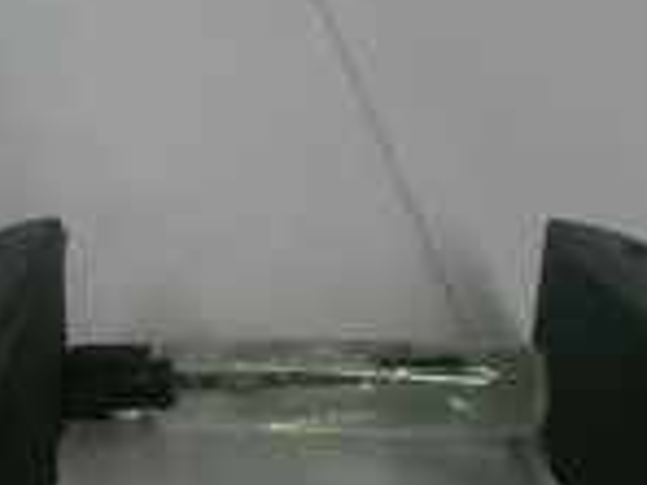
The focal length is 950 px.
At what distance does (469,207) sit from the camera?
0.125 metres

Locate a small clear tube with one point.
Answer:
[343,386]

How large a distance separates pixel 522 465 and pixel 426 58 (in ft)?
0.182

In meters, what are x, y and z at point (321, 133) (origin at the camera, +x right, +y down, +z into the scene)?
(-0.001, -0.014, 0.127)

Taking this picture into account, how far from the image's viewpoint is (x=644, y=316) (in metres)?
0.081

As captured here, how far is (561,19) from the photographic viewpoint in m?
0.137

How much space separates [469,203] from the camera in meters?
0.125

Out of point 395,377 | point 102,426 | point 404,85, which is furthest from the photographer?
point 404,85

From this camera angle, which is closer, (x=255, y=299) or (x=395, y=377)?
(x=395, y=377)

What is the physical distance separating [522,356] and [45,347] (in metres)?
0.045

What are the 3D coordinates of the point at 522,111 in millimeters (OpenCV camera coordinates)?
(26, -18, 131)

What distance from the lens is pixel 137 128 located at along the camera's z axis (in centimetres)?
12.4

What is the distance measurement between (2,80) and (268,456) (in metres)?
0.061

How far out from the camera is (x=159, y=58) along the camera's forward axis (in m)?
0.128

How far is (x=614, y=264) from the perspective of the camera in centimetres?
8.9

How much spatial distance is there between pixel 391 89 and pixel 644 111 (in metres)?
0.034

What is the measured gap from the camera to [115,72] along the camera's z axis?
12.7cm
